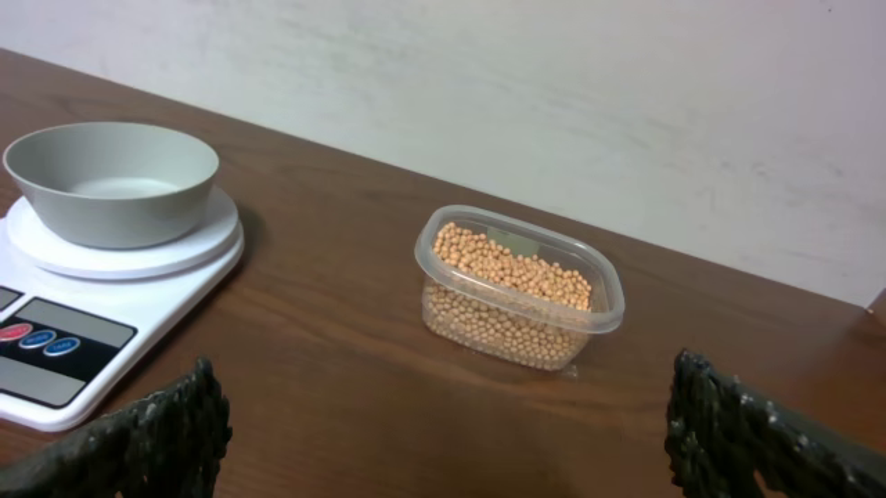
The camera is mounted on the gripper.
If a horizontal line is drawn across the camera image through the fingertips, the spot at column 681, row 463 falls below it.
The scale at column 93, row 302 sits 28.3 cm from the gripper's fingertips.
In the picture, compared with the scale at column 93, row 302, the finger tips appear lower.
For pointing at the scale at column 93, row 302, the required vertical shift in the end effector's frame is down.
